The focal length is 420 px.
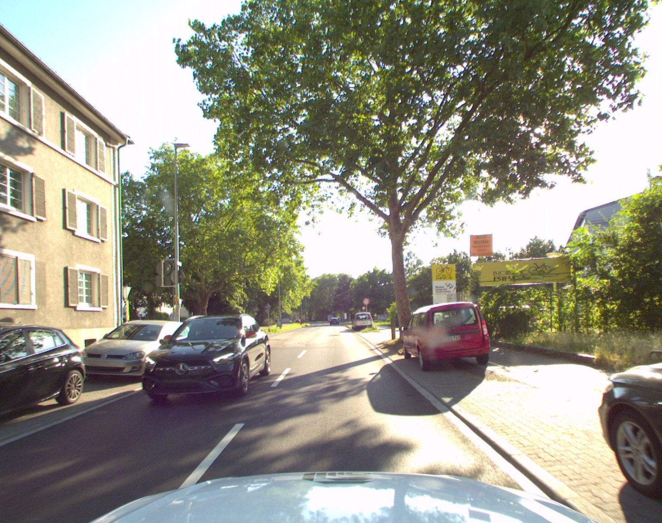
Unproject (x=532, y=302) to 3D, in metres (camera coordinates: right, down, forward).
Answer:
(8.11, 1.68, 16.73)

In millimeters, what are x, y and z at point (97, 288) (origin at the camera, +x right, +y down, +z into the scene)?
(-9625, 1117, 17115)

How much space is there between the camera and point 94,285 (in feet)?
56.1

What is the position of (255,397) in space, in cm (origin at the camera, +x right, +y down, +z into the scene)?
(-141, 249, 749)

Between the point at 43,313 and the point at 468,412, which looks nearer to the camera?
the point at 468,412

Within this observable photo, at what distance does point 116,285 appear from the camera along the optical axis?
61.1ft

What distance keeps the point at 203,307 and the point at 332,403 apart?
4161 cm

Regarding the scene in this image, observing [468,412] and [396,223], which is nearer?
[468,412]

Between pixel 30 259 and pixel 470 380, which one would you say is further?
pixel 30 259

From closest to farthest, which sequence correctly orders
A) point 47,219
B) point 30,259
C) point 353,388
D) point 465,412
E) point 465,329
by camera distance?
1. point 465,412
2. point 353,388
3. point 465,329
4. point 30,259
5. point 47,219

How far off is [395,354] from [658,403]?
38.5 feet

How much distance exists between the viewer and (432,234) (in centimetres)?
2355

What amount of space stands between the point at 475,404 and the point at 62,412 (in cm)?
675

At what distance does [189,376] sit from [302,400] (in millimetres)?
2183

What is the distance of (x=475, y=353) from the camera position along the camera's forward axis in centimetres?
984

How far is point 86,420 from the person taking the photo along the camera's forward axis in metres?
6.12

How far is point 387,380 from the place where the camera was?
9018 millimetres

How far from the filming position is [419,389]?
7.84m

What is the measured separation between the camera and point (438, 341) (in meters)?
9.91

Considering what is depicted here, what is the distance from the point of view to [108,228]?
1848 centimetres

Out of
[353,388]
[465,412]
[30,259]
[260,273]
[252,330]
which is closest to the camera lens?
[465,412]

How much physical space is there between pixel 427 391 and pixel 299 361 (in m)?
6.44

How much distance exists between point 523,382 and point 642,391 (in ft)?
16.4
